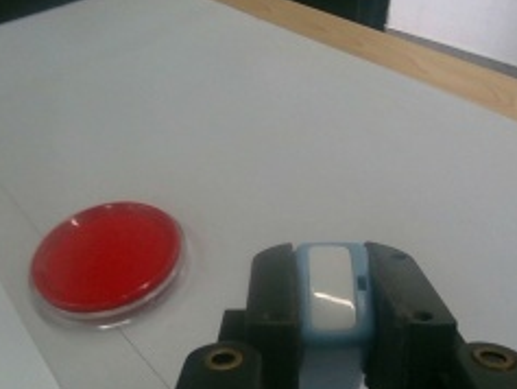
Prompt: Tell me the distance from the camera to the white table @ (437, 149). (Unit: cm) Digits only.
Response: 32.0

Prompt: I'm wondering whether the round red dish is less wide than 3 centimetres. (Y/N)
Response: N

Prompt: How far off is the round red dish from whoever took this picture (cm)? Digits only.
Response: 24.4

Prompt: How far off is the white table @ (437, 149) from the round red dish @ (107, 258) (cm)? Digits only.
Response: 22.1

